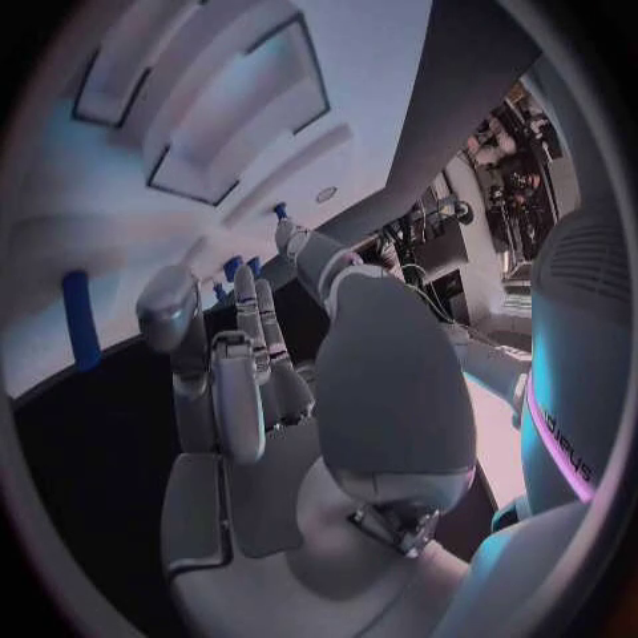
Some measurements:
- what is distance of point <336, 149> to the camera
Report lengths in millimeters. Number only.
= 108
- distance from camera to point <213, 219>, in millimeters? Number only.
= 110
- In this photo, does point <363, 192> lie less than 480 millimeters from the point the shot was taken from? Yes or no?
= yes
- depth from camera for point <322, 204>
Report lengths in millimeters. Number only.
= 182
- What's the camera's distance to point <239, 258>, in millimeters? Number only.
= 188
- I need the actual distance from point <342, 129> to point <213, 219>, not the on-screen one. Report lengths in millimeters. Number only.
= 102
